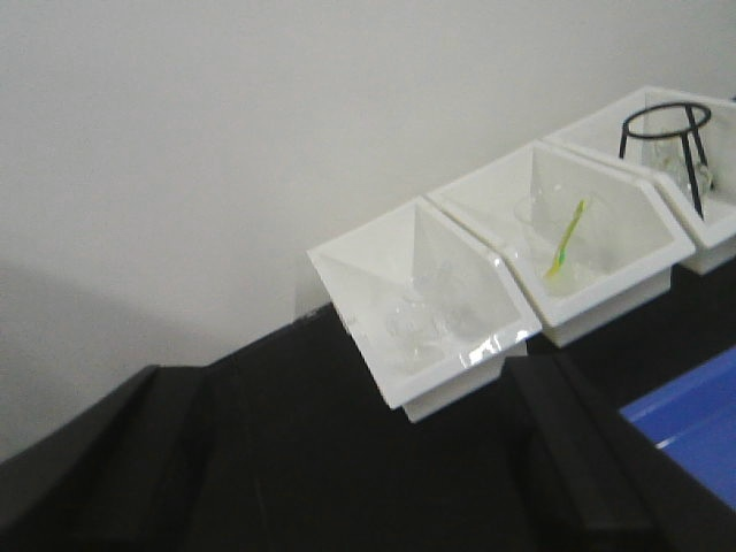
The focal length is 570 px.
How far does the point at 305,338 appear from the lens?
723mm

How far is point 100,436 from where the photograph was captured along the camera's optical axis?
8.5 cm

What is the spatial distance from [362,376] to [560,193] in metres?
0.305

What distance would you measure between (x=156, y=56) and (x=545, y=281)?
0.477 m

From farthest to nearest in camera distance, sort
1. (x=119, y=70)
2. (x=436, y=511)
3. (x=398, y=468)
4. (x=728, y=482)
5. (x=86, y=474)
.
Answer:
(x=119, y=70) > (x=398, y=468) > (x=436, y=511) > (x=728, y=482) > (x=86, y=474)

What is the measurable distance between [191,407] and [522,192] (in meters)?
0.655

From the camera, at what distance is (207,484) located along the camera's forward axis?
0.579 metres

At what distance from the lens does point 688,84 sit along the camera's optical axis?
31.64 inches

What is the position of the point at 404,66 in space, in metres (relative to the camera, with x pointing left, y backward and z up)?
(-0.057, -0.672, 0.219)

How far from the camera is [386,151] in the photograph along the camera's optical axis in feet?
2.318

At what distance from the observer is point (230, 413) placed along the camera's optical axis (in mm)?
657

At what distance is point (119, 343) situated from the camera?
0.701m

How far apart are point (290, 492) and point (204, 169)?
0.359 metres

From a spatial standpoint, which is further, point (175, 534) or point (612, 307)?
point (612, 307)

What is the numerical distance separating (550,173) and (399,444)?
13.92 inches

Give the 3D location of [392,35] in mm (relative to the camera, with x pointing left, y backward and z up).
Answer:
(-42, -655, 249)

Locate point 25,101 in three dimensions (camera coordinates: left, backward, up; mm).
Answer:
(333, -574, 150)

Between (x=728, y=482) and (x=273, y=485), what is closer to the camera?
(x=728, y=482)

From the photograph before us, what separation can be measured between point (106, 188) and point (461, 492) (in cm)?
47.8

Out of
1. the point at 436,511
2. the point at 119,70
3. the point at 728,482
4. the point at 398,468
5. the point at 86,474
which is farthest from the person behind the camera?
the point at 119,70

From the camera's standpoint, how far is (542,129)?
0.761 metres

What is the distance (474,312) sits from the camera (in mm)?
568

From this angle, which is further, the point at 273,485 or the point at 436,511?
the point at 273,485
